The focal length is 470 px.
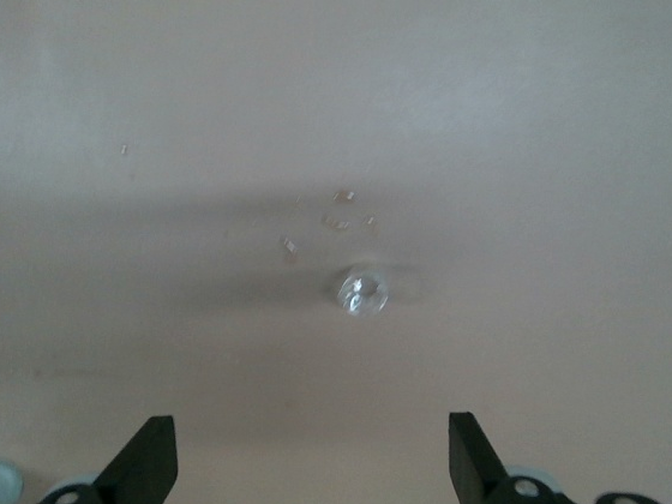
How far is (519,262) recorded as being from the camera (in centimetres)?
54.0

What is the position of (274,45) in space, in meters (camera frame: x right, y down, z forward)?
(-0.068, -0.227, 0.509)

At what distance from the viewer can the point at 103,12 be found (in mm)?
517

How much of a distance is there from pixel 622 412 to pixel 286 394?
0.43 m

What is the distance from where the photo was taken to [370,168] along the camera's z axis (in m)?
0.53

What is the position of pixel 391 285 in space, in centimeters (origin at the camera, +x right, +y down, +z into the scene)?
(6.7, 4.0, 55.9)

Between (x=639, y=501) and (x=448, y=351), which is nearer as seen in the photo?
(x=639, y=501)

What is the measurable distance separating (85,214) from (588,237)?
60.1 cm

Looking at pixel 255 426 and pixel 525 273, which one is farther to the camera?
pixel 255 426

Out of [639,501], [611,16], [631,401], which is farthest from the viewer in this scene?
[631,401]

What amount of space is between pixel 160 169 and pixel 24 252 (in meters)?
0.21

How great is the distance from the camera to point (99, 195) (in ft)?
1.85

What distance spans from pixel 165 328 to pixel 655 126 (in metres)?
0.62

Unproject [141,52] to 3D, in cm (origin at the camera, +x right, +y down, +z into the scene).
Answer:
(-21.9, -22.5, 52.3)

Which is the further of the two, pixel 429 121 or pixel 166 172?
pixel 166 172

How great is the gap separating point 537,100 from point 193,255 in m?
0.43

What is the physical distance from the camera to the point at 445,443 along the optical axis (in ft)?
1.98

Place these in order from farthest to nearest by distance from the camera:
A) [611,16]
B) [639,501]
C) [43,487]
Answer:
1. [43,487]
2. [611,16]
3. [639,501]

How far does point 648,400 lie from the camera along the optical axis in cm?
56.5

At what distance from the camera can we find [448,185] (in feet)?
1.73

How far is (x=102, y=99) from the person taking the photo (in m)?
0.54

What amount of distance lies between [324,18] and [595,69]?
295 mm

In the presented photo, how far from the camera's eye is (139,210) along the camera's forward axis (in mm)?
565
